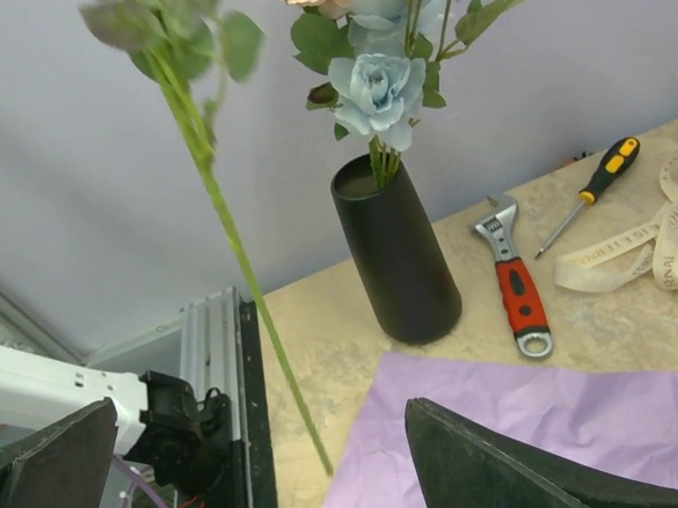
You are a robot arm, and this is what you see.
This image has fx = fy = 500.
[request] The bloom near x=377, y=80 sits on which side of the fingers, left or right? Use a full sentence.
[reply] The lateral correction needed for the bloom near x=377, y=80 is to the right.
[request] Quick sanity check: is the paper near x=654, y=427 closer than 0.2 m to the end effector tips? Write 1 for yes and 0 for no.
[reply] 0
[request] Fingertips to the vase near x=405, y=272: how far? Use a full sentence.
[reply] The gap from the gripper tips to the vase near x=405, y=272 is around 0.382 m.
